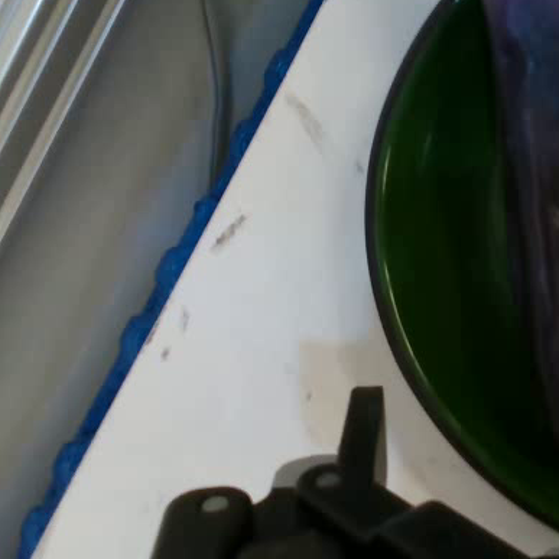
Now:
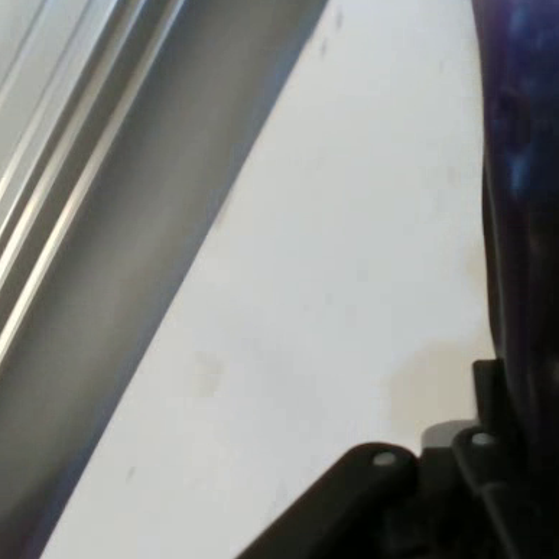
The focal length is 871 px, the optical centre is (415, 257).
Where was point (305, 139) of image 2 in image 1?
[141, 472]
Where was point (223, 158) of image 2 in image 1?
[78, 336]
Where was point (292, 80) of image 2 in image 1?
[126, 393]
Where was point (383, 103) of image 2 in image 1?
[238, 436]
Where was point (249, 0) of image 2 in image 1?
[103, 172]
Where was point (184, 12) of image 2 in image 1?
[4, 249]
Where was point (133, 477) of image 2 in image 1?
out of view
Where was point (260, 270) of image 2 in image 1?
out of view
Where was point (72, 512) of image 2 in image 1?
out of view
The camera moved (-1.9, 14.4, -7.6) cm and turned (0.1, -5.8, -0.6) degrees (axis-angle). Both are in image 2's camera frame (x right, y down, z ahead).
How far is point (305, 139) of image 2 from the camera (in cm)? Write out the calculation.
Match in image 1: (141, 472)
Lens distortion: small
Without the rotation = (141, 472) rotated by (-0.1, 5.8, 0.6) degrees = (233, 466)
Parallax in y = 466 - 139 = 327 px
Pixels from centre = 466 - 257 = 209 px
Depth = (focal length · move down - pixels from centre · move ahead) / parallax = (871 · 14.4 - 209 · (-7.6)) / 327 = (12542.4 - (-1588.4)) / 327 = 14130.8 / 327 = 43.2 cm
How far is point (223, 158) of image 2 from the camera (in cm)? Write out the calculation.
Match in image 1: (78, 336)
Lens distortion: small
Without the rotation = (78, 336) rotated by (-0.1, 5.8, 0.6) degrees = (175, 332)
Parallax in y = 332 - 158 = 174 px
Pixels from centre = 332 - 257 = 75 px
Depth = (focal length · move down - pixels from centre · move ahead) / parallax = (871 · 14.4 - 75 · (-7.6)) / 174 = (12542.4 - (-570)) / 174 = 13112.4 / 174 = 75.4 cm
